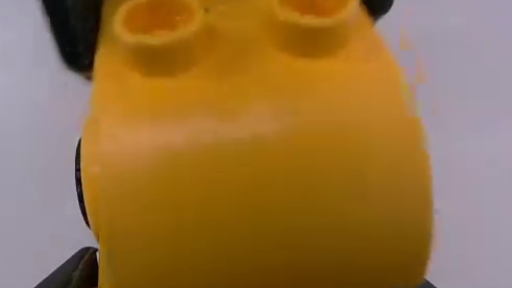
What's the vertical misalignment between the gripper heading and the yellow block at (256, 159), seen in the wrist cam, in millimetres? Format: JSON Count down as positive. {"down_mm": -52}
